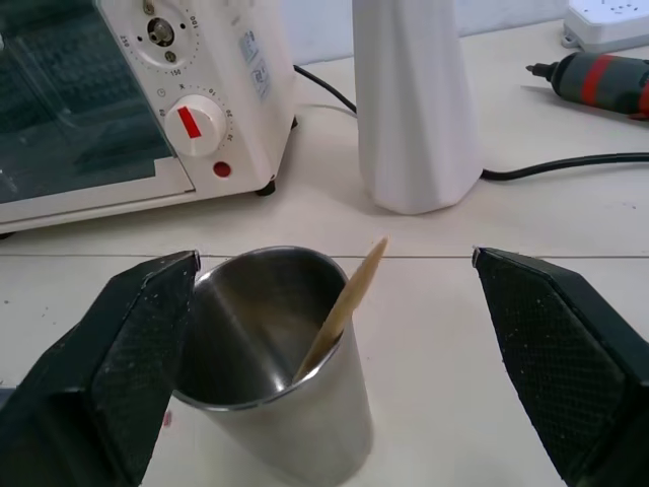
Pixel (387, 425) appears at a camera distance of 0.18 meters.
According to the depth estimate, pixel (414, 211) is 0.28 meters from the camera.
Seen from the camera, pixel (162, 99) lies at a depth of 0.29 meters.
